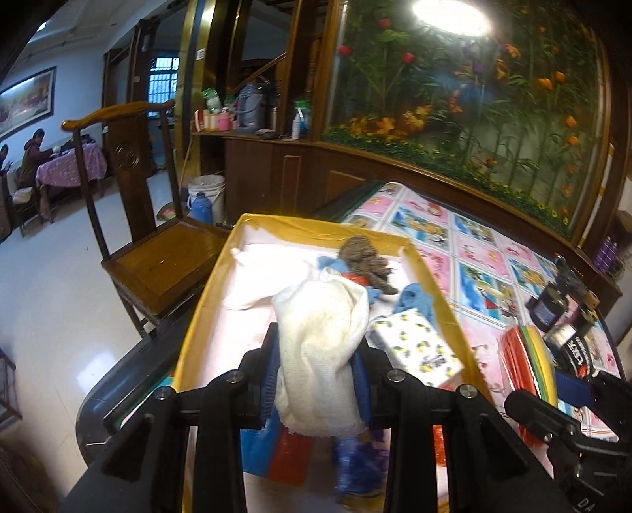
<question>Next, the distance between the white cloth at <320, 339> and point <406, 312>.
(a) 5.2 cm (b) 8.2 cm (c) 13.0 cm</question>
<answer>(c)</answer>
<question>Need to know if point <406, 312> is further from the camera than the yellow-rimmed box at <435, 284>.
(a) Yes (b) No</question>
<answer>(b)</answer>
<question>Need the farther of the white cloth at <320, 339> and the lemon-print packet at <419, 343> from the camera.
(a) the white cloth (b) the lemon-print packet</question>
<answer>(b)</answer>
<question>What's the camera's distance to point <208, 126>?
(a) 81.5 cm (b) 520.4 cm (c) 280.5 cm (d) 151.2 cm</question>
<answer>(d)</answer>
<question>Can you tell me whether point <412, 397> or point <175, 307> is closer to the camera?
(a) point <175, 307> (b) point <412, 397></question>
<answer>(b)</answer>
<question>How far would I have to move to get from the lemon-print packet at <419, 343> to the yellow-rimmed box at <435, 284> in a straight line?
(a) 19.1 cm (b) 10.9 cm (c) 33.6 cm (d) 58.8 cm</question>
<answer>(b)</answer>
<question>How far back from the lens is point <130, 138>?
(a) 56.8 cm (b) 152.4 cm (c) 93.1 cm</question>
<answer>(a)</answer>
